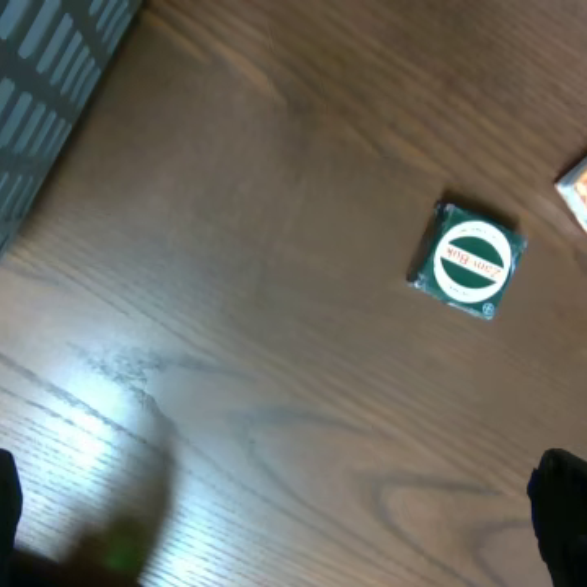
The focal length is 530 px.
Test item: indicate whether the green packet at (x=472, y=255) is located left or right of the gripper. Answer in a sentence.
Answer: The lateral correction needed for the green packet at (x=472, y=255) is to the right.
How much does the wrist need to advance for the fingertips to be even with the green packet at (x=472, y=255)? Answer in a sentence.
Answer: The along-axis distance from the fingertips to the green packet at (x=472, y=255) works out to 10.5 in.
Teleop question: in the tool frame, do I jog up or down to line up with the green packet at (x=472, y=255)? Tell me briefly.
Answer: Shift down.
